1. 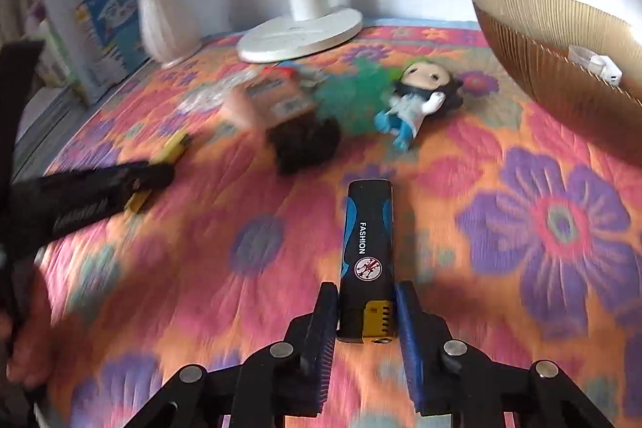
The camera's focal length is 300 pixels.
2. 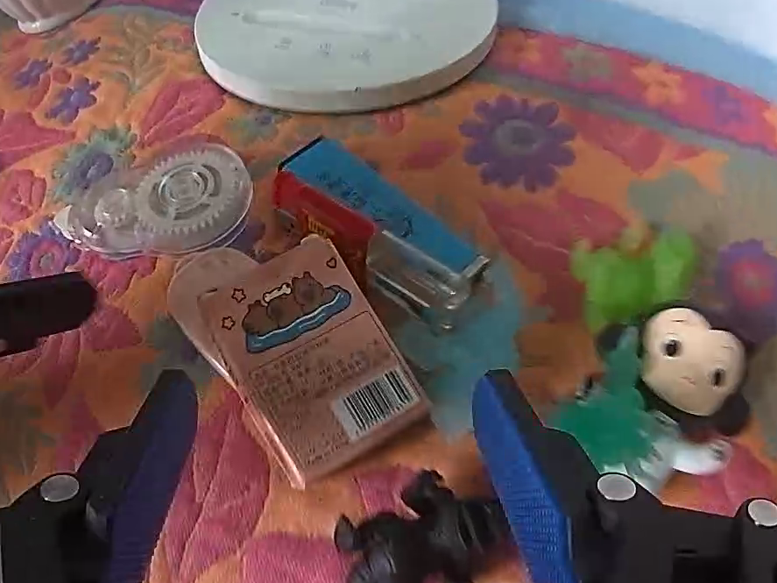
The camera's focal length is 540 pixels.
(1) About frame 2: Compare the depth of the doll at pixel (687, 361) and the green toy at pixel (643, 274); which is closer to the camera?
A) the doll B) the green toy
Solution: A
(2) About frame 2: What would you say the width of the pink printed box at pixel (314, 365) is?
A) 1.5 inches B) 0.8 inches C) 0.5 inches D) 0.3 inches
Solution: A
